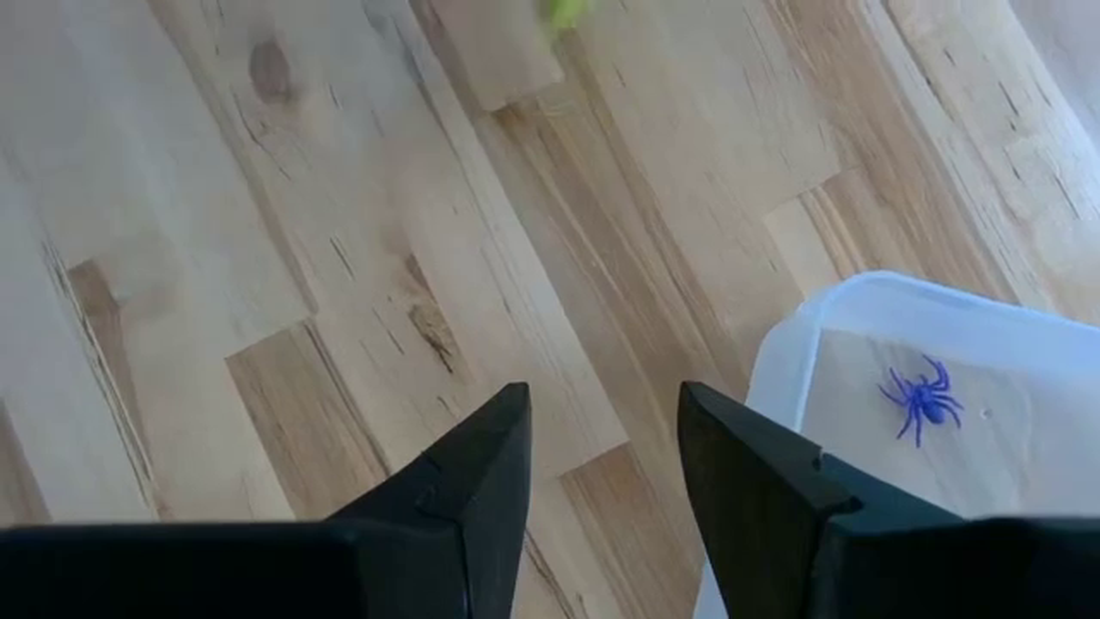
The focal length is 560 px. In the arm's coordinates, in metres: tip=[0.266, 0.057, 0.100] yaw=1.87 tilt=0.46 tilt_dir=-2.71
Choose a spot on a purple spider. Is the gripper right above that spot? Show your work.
Purple spider: at (925, 401)
Going straight down, the gripper lands at: (607, 382)
Offset right in the picture ≈ 0.124 m
Offset up in the picture ≈ -0.007 m
Picture right, in the arm's axes = (cos(yaw), sin(yaw)) = (cos(1.87), sin(1.87)) = (-0.295, 0.956)
Picture up, in the arm's axes = (-sin(yaw), cos(yaw)) = (-0.956, -0.295)
Move = offset right * picture right + offset up * picture up = 0.124 * (-0.295, 0.956) + (-0.007) * (-0.956, -0.295) = (-0.030, 0.121) m
New position = tip + move = (0.266, 0.057) + (-0.030, 0.121) = (0.236, 0.178) m
Distance to move = sqrt((-0.030)^2 + 0.121^2) = 0.125 m
Lined up (within 0.02 m)? 0.125 >= 0.02, so no
